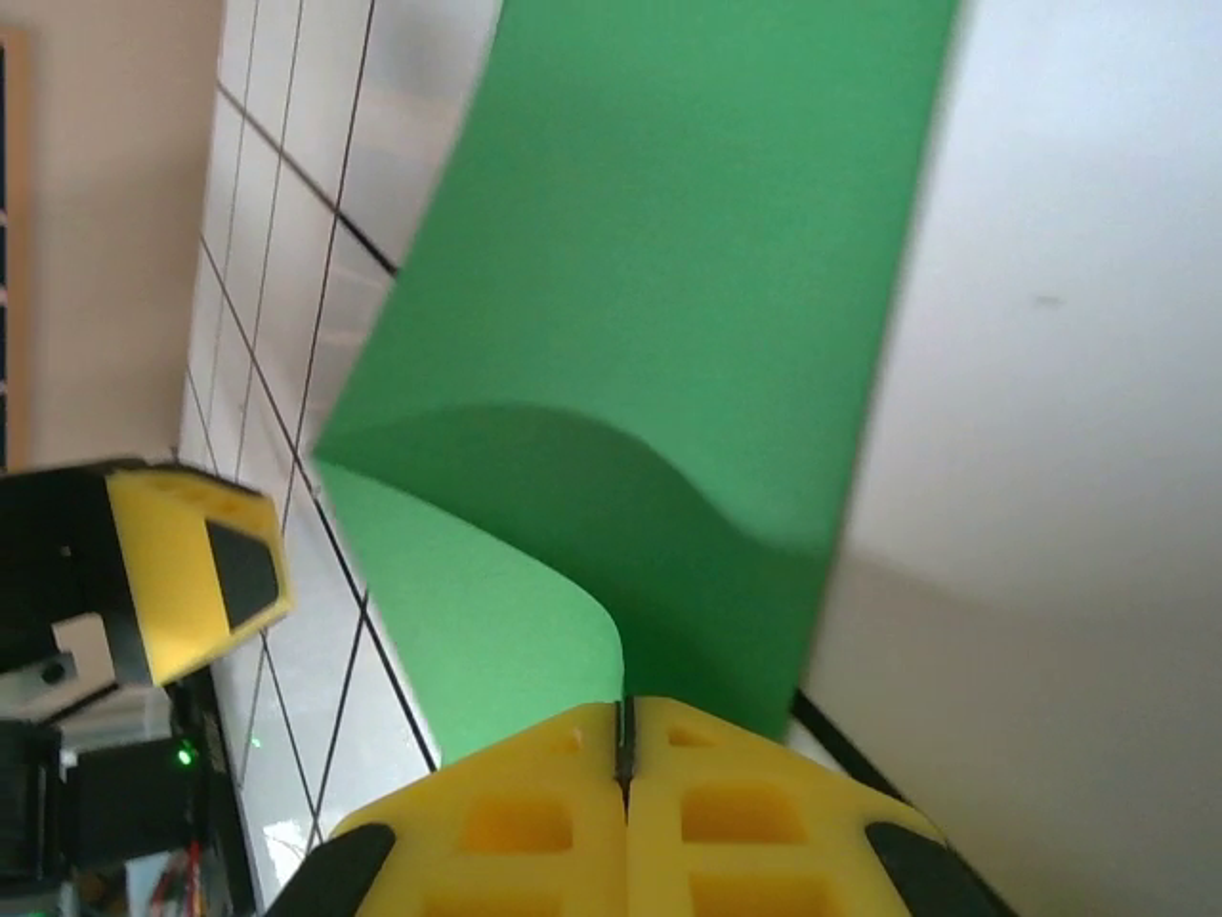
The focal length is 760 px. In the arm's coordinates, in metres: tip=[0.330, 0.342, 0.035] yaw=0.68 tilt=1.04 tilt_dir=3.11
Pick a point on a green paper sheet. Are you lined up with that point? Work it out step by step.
Green paper sheet: pixel (613, 373)
Where the gripper would land if lowered vertically: (749, 720)
Error right in the image ≈ -0.025 m
Error up in the image ≈ 0.055 m
Image right, in the arm's axes = (cos(yaw), sin(yaw)) = (cos(0.68), sin(0.68)) = (0.778, 0.629)
Image up, in the arm's axes = (-sin(yaw), cos(yaw)) = (-0.629, 0.778)
Move = error right × image right + error up × image up = -0.025 × (0.778, 0.629) + 0.055 × (-0.629, 0.778) = (-0.054, 0.027) m
Goal = tip + move = (0.330, 0.342) + (-0.054, 0.027) = (0.276, 0.369) m
Length of the move = √((-0.054)² + 0.027²) = 0.060 m
Lined up (within 0.02 m)? 0.060 ≥ 0.02, so no
